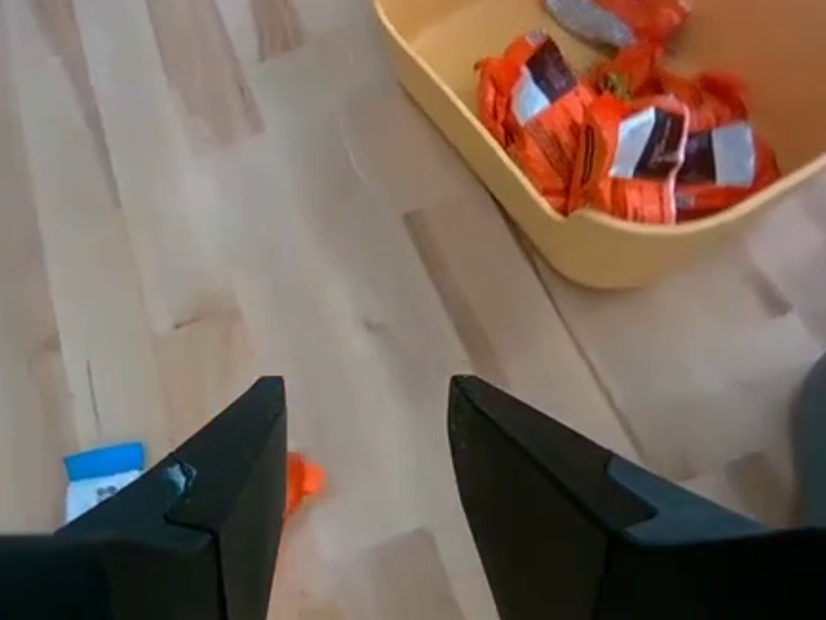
the orange bin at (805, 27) depth value: 0.25 m
the orange candy packet at (533, 98) distance along gripper axis: 0.18 m
the orange bin lateral offset from jaws: 0.18 m to the right
the orange bin vert. offset from the tool axis, wrist cam: 0.07 m up
in-plane offset from the tool axis to the orange candy packet at (533, 98): 0.08 m to the right; 0.05 m up
